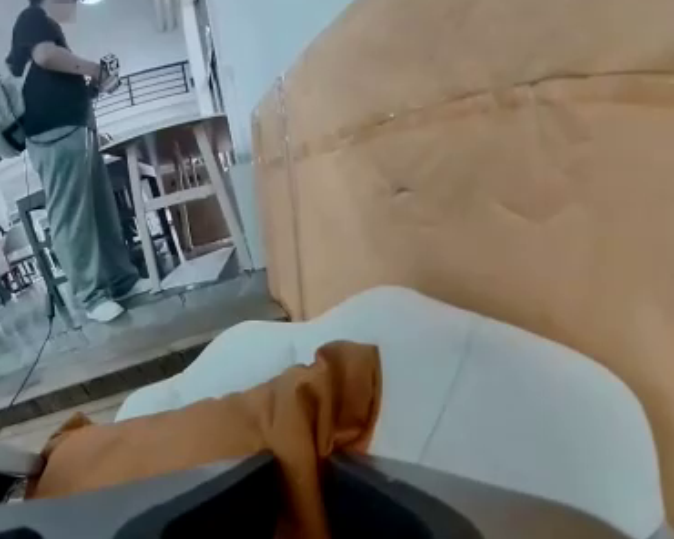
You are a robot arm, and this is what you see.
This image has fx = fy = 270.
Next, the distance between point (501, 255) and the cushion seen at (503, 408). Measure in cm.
About 17.3 centimeters apart.
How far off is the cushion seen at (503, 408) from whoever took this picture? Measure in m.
I'd estimate 0.211 meters.
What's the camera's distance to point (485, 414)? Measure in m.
It's about 0.218 meters away.
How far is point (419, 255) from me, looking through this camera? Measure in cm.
Depth: 43.4 centimeters.
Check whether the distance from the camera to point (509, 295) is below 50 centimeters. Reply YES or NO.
YES
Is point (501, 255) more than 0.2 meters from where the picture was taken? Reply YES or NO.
YES
